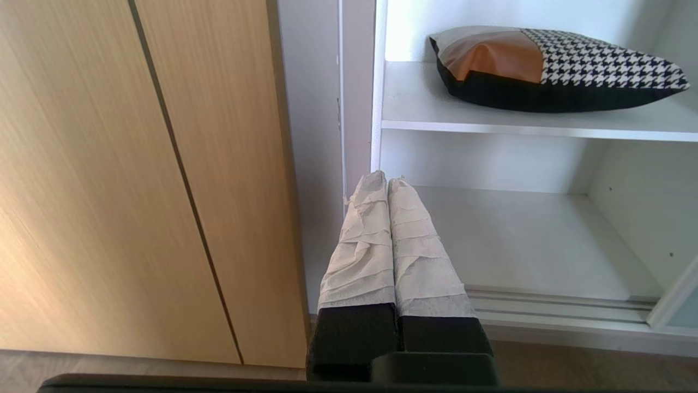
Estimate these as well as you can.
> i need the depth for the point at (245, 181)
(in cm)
The camera sees the point at (245, 181) at a depth of 48 centimeters.
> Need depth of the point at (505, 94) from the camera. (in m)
Along the camera's viewing axis, the point at (505, 94) is 0.69 meters out.
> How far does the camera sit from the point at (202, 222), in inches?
In camera coordinates, the point at (202, 222) has a depth of 20 inches.
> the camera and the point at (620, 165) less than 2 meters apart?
yes
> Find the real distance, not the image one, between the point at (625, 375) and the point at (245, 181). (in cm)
The distance of the point at (625, 375) from the point at (245, 181) is about 92 centimeters.
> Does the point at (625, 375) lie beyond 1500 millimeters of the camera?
no
